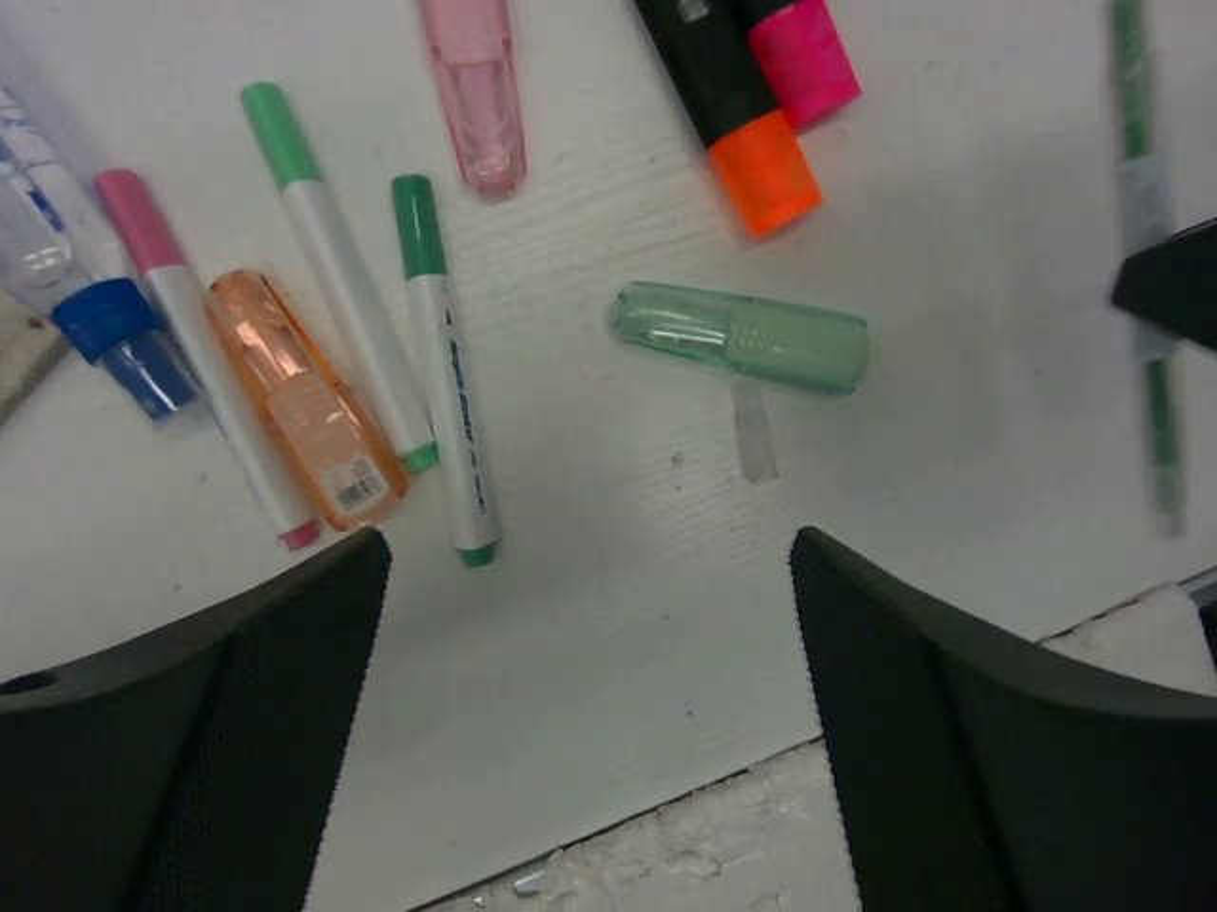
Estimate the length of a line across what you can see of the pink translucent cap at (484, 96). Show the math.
True span ≈ 2.3 cm
Opposite edges: (442, 102), (518, 92)
Span in the image = √((518 - 442)² + (102 - 92)²) = 77 px
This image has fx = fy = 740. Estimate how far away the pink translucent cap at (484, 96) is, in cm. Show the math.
Depth = focal length · true span / span in the image = 740 · 2.3 / 77 = 22.1 cm
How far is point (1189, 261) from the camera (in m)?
0.157
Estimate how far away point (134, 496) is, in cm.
22.8
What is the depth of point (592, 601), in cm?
25.1
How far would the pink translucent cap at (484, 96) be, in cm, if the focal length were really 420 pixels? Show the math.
Depth = focal length · true span / span in the image = 420 · 2.3 / 77 = 12.5 cm
